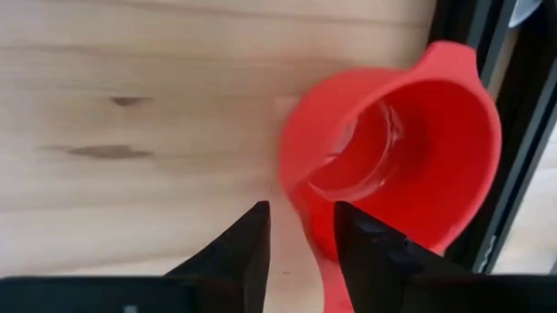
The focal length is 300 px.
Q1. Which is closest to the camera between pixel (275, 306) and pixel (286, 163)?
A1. Pixel (286, 163).

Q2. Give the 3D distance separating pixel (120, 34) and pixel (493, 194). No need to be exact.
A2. 8 inches.

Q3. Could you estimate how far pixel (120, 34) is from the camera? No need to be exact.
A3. 4 inches.

